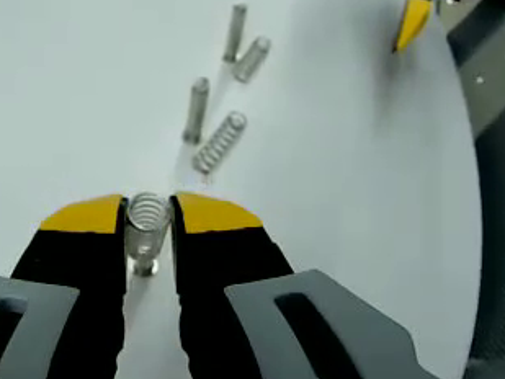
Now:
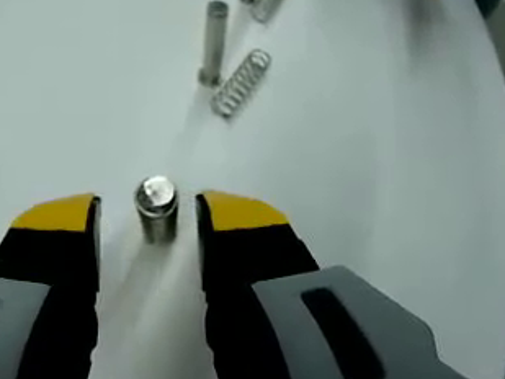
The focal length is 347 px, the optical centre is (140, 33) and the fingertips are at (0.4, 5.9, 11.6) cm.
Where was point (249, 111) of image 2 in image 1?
[226, 167]
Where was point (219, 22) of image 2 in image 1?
[202, 96]
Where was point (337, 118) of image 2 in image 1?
[304, 173]
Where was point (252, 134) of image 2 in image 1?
[228, 187]
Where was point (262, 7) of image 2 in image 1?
[243, 66]
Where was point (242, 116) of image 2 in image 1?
[220, 172]
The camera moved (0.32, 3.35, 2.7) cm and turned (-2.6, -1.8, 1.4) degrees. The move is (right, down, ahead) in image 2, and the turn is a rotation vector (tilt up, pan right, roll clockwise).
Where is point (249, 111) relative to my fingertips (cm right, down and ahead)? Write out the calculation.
Match in image 1: (226, 167)
Lens distortion: too large to triangulate
Depth ≈ 19.8 cm
Right of the camera ≈ 6.6 cm
Down from the camera ≈ 4.7 cm
From the fingertips = (right, down, depth) - fingertips = (6.6, 4.7, 19.8) - (0.4, 5.9, 11.6) = (6.2, -1.2, 8.2) cm
Between the fingers? no
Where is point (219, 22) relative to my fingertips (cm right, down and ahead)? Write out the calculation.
Match in image 1: (202, 96)
Lens distortion: small
With the camera's turn undone = (202, 96) rotated by (2.6, 1.8, -1.4) degrees = (214, 79)
Parallax in y = 79 - 22 = 57 px
Pixels from centre = 79 - 33 = 46 px
Depth = (focal length · move down - pixels from centre · move ahead) / parallax = (347 · 3.35 - 46 · 2.7) / 57 = (1162.45 - 124.2) / 57 = 1038.25 / 57 = 18.2 cm
Right of the camera = (x - centre x) · depth / focal length = (219 - 140) · 18.2 / 347 = 4.1 cm
Down from the camera = (y - centre y) · depth / focal length = (22 - 33) · 18.2 / 347 = -0.6 cm
From the fingertips = (right, down, depth) - fingertips = (4.1, -0.6, 18.2) - (0.4, 5.9, 11.6) = (3.7, -6.5, 6.6) cm
Between the fingers? no
